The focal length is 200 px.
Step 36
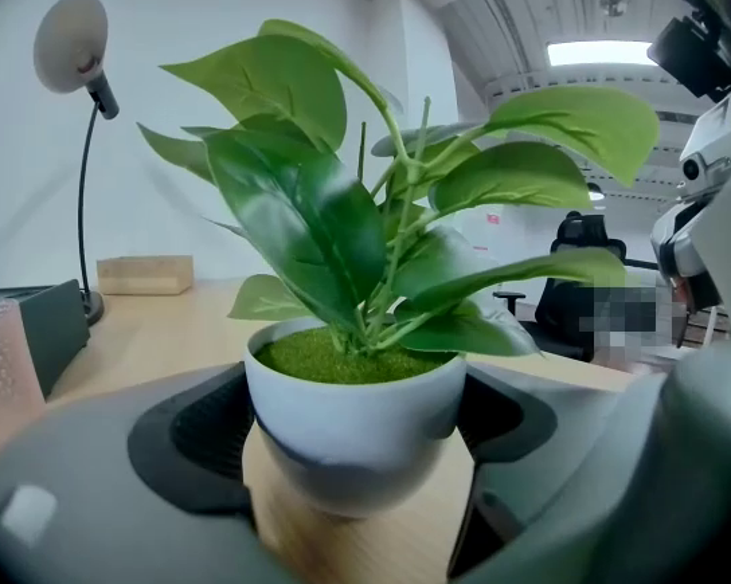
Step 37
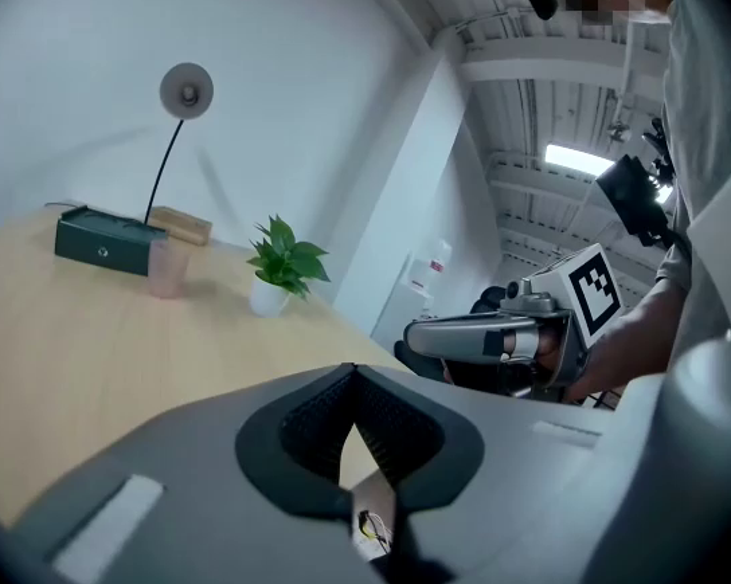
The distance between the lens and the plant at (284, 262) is 37.0 centimeters.
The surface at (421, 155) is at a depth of 111.9 centimeters.
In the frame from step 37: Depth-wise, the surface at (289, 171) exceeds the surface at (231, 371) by 61.5 centimeters.
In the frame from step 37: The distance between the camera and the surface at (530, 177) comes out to 219.2 centimeters.
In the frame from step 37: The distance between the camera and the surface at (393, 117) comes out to 103.6 centimeters.
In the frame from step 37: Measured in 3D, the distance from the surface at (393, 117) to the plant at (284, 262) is 130.4 centimeters.
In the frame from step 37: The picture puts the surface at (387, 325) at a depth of 167.1 centimeters.
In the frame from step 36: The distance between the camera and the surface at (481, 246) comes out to 122.8 centimeters.
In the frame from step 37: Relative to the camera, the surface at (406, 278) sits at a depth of 170.4 centimeters.
